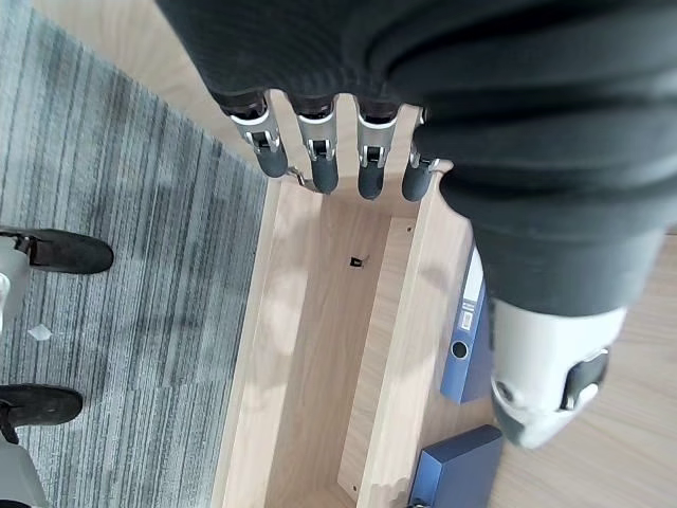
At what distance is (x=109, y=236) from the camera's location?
1.889 feet

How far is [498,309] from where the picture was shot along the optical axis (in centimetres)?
8.0

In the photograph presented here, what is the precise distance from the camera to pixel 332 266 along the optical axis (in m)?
0.805

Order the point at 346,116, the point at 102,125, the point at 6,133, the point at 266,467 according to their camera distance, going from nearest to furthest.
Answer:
the point at 346,116, the point at 6,133, the point at 102,125, the point at 266,467

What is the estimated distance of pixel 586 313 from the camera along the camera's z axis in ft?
0.223

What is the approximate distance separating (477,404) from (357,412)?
41.0cm

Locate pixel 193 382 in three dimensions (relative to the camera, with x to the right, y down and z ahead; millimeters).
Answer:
(-328, 235, 712)

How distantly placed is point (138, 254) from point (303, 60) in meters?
0.654

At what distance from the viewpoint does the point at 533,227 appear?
0.061m

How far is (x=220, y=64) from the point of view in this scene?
7.5 cm

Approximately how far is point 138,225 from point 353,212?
452 mm

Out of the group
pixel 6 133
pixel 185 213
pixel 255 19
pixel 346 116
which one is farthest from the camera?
pixel 185 213

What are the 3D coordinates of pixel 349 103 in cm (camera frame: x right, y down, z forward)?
(0.4, -18.4, 36.2)

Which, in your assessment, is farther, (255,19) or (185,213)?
(185,213)

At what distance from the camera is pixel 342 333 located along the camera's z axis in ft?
2.827

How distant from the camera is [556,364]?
0.250ft

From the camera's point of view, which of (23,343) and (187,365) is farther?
(187,365)

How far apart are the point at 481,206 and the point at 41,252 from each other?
64.8 cm

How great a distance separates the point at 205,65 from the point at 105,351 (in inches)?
27.04

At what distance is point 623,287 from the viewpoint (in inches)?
2.50

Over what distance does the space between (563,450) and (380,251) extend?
55.9 cm

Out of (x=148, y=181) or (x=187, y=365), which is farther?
(x=187, y=365)

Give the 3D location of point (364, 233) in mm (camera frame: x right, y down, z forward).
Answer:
(46, -101, 846)
